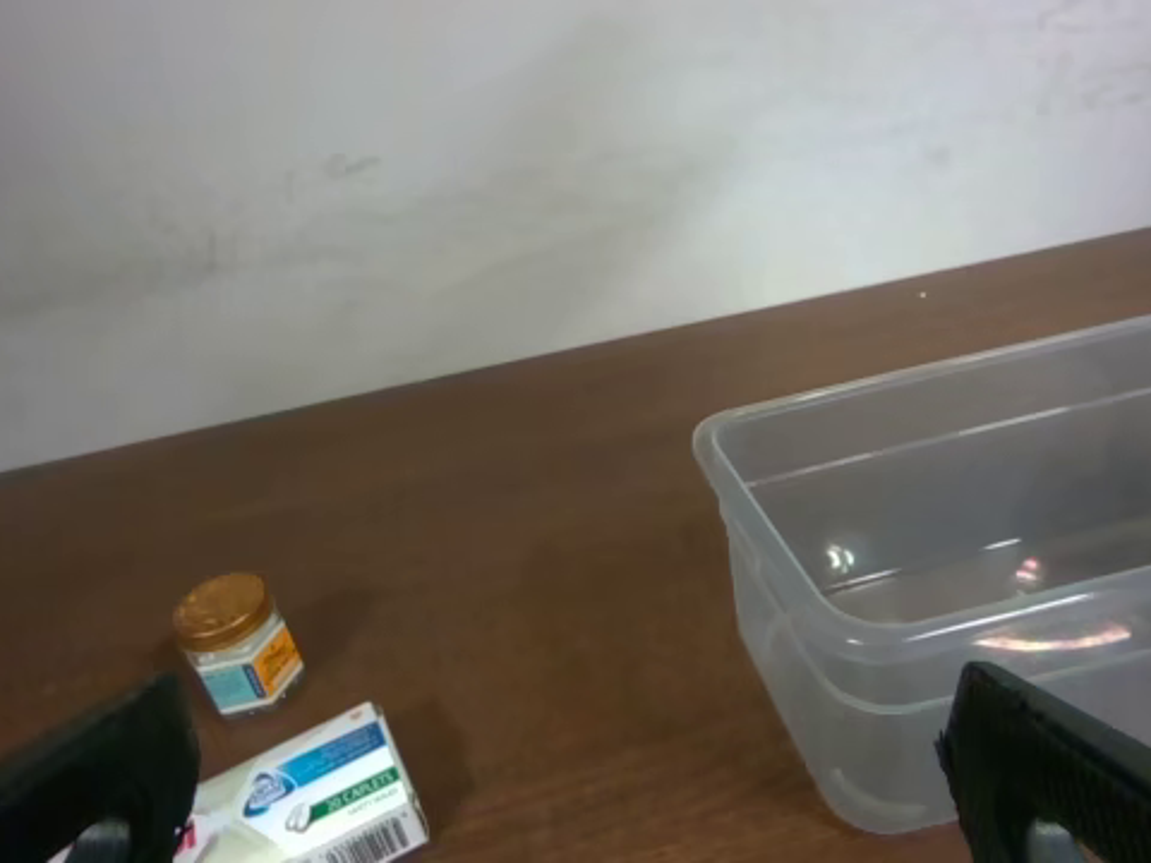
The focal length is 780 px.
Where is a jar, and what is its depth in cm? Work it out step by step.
Pixel: (226, 622)
Opposite edges: (207, 584), (268, 706)
Size in the image = √((268 - 207)² + (706 - 584)²) = 136 px
Real size ≈ 5.8 cm
Distance = focal length × real size / size in the image = 780 × 5.8 / 136 = 33.3 cm
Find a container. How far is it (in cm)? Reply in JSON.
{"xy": [945, 492], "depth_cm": 33.5}
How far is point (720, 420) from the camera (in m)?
0.295
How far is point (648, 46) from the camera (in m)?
0.539
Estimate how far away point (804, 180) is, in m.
0.603
